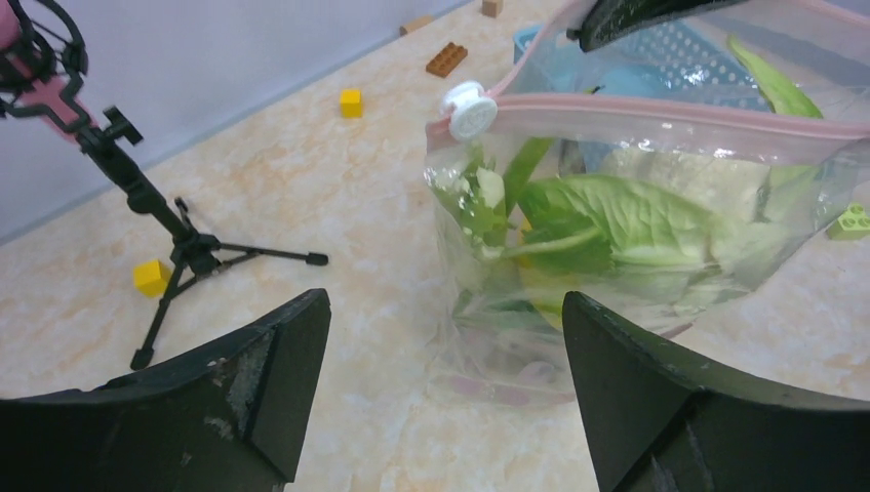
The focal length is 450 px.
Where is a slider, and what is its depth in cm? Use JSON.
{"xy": [471, 110], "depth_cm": 12.9}
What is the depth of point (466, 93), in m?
0.128
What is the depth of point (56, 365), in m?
0.415
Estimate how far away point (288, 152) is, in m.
0.554
